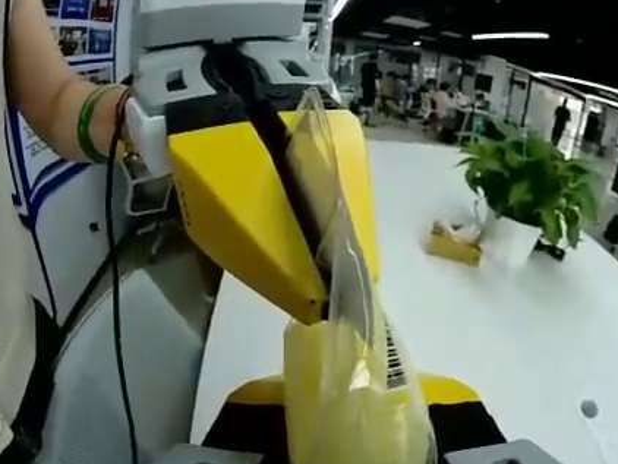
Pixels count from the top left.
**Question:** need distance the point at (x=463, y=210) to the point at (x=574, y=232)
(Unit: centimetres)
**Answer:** 41.6

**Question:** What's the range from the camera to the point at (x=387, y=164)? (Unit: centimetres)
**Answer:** 130.7

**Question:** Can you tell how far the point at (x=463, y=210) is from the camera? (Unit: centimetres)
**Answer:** 91.2

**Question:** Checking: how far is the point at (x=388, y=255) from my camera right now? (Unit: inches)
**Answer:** 27.0

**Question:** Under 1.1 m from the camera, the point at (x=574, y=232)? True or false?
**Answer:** true

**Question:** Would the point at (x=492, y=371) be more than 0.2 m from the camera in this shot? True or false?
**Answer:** true

